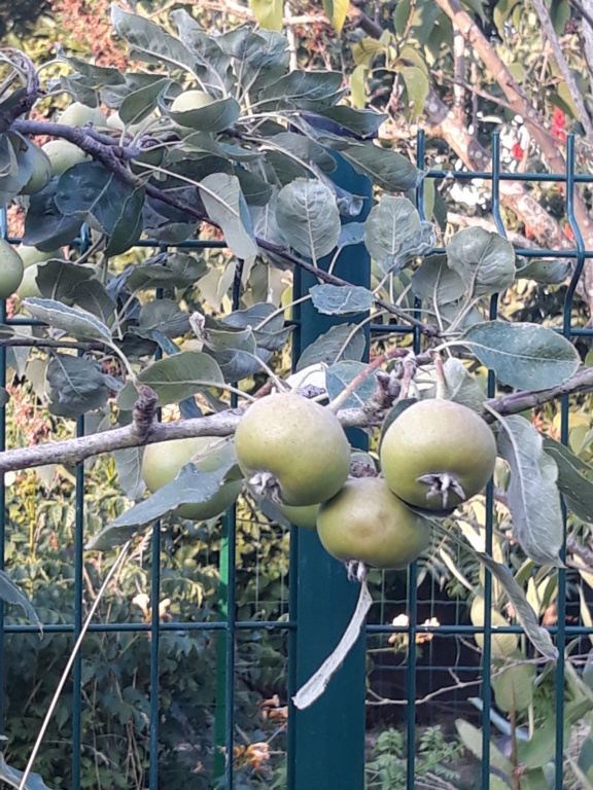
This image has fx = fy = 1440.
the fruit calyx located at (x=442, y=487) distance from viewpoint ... 59.3 cm
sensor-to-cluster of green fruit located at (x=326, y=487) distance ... 60.6 cm
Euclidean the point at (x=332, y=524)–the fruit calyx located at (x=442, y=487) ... 5.7 cm
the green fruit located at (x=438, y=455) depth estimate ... 59.1 cm
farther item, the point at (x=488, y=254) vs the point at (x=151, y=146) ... The point at (x=151, y=146)
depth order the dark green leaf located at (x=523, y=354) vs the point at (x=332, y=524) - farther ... The dark green leaf located at (x=523, y=354)
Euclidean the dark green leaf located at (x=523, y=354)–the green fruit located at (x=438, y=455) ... 14.9 cm
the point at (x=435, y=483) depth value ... 59.6 cm
